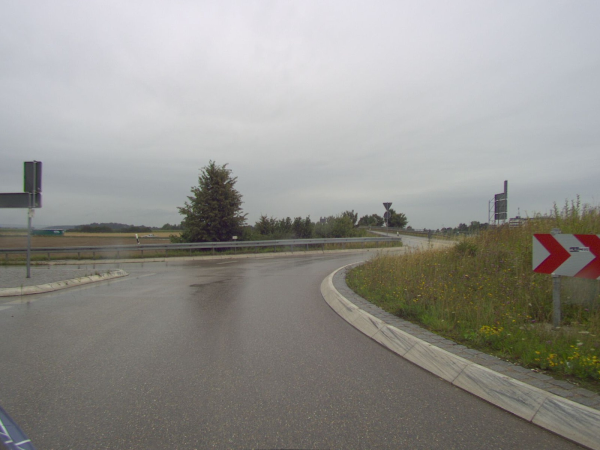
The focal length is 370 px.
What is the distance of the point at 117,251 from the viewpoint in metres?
20.1

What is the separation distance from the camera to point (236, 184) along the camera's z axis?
2731 cm

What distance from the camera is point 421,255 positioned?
12.8 metres

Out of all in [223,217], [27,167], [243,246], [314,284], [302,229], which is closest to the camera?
[314,284]

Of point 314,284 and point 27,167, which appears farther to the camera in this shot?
point 27,167

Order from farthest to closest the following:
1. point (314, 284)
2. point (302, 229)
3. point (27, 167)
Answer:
point (302, 229)
point (27, 167)
point (314, 284)

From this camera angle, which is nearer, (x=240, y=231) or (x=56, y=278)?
(x=56, y=278)

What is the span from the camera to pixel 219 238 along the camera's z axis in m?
26.1

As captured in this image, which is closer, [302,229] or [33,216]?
[33,216]

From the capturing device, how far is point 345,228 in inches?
1352

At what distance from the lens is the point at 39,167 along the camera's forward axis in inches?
435

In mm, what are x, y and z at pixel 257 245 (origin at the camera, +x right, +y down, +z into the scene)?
(-2549, 1192, 22508)

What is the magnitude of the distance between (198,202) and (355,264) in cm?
1453

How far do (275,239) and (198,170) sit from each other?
7364mm

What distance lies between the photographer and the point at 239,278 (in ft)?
40.0

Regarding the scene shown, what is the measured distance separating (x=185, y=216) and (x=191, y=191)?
83.8 inches

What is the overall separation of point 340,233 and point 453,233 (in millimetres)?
47646

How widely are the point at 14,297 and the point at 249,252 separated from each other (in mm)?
14777

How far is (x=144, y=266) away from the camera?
20453 millimetres

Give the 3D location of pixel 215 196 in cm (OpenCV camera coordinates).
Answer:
(-596, -194, 2604)

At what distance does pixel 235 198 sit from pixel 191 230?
3.85 metres

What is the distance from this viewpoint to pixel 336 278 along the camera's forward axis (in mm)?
10328

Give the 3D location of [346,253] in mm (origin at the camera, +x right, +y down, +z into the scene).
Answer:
(3191, 1881, 25789)
